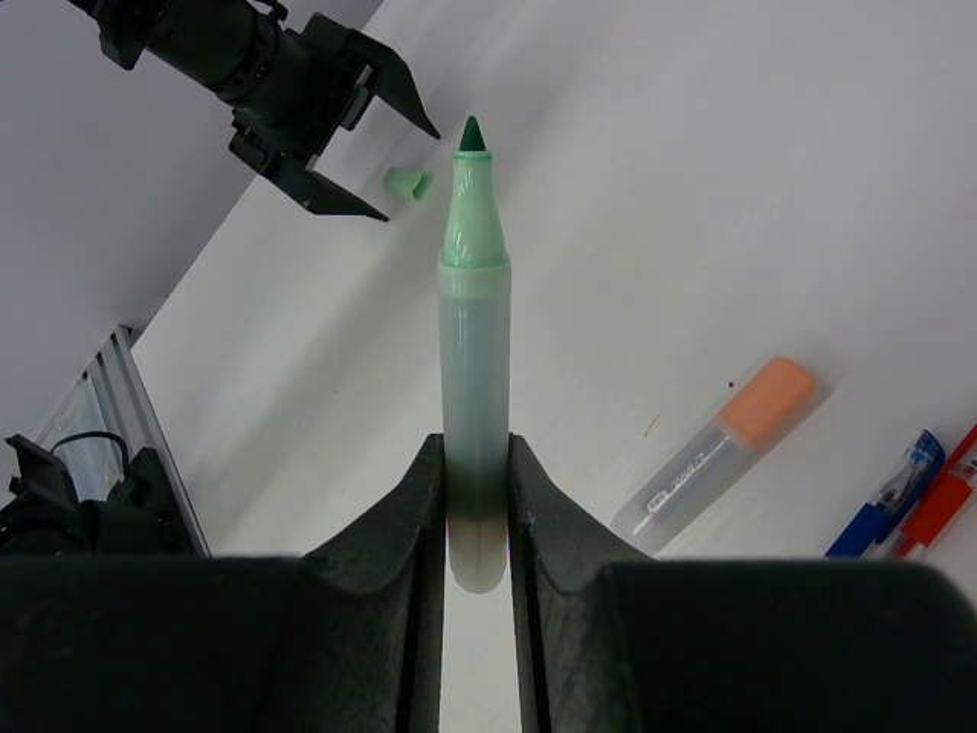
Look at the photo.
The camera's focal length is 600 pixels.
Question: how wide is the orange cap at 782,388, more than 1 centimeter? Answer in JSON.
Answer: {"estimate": true}

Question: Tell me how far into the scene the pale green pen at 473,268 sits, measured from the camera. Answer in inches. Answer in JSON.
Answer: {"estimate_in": 4.3}

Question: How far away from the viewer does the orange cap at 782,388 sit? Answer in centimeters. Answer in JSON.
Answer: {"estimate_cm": 27.3}

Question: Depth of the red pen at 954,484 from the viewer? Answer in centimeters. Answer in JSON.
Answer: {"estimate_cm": 23.5}

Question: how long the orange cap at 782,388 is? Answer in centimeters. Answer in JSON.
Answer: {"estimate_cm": 4.4}

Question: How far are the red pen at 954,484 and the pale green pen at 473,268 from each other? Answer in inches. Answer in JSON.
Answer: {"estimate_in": 9.3}

